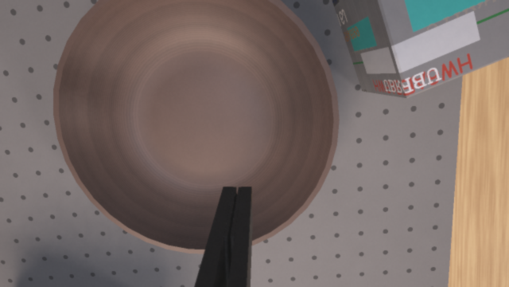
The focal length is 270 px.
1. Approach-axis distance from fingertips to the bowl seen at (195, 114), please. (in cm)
5.3 cm
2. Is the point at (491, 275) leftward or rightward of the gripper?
right
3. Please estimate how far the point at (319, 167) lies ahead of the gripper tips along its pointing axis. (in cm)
2.9 cm
